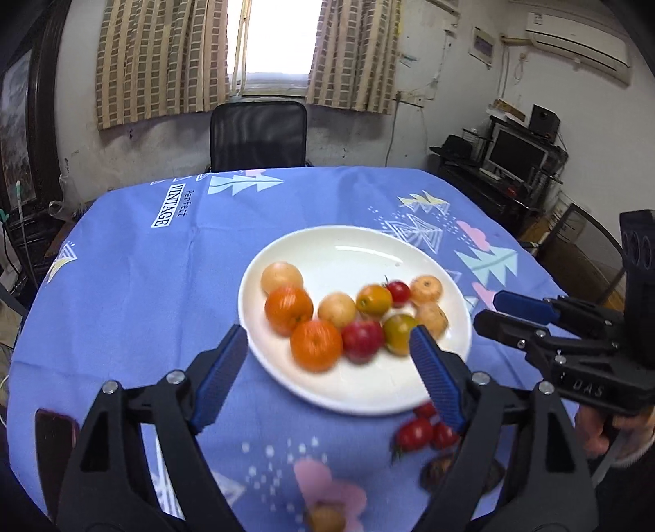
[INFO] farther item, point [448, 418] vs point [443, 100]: point [443, 100]
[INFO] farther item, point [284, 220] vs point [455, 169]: point [455, 169]
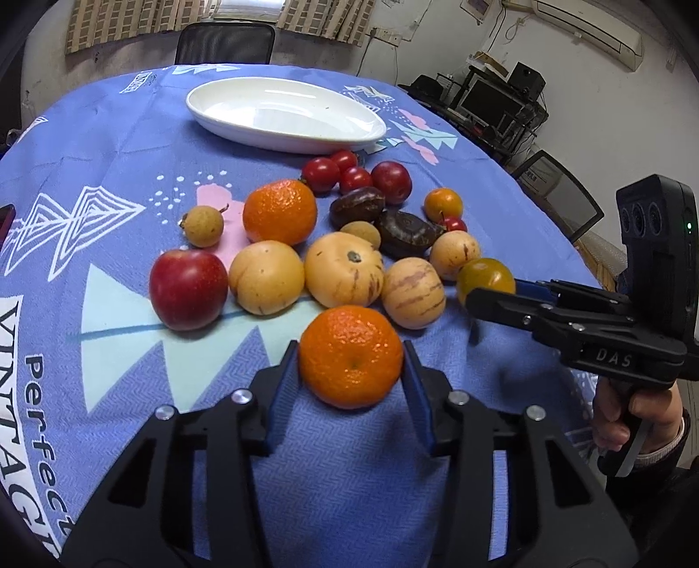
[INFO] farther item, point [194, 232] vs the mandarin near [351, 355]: point [194, 232]
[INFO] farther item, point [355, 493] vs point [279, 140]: point [279, 140]
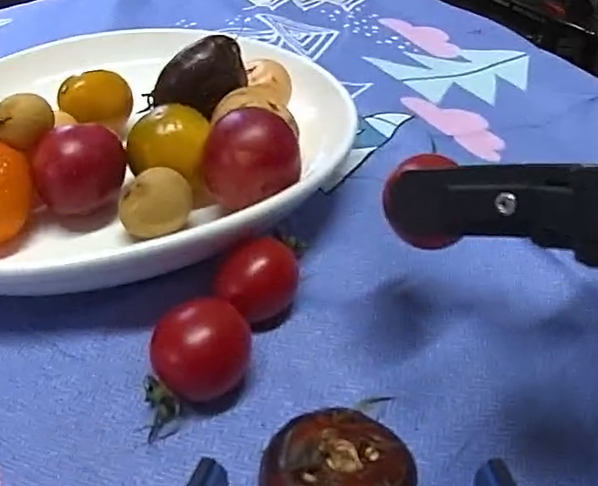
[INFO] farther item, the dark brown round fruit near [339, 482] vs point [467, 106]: point [467, 106]
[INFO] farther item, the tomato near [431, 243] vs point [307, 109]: point [307, 109]
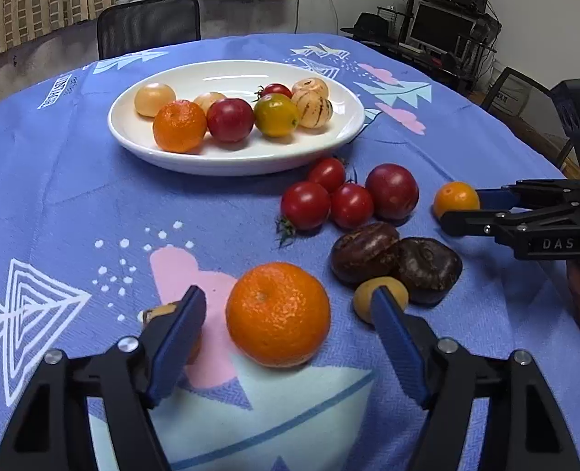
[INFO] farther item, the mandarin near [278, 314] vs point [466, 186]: point [466, 186]
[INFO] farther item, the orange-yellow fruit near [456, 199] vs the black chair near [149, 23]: the black chair
